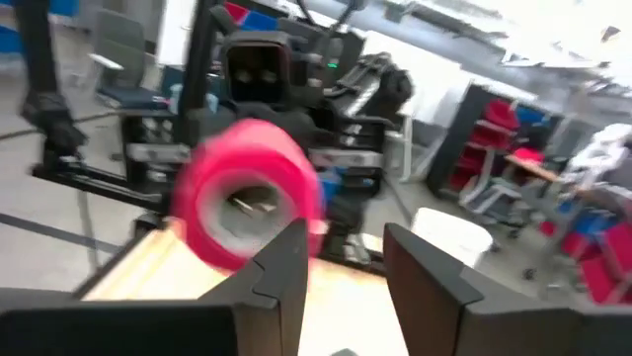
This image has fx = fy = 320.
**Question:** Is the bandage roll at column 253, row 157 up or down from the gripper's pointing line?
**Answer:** up

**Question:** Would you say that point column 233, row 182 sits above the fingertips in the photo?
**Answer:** yes

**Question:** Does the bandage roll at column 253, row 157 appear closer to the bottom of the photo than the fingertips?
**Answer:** no

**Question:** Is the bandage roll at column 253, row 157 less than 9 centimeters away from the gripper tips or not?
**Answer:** yes

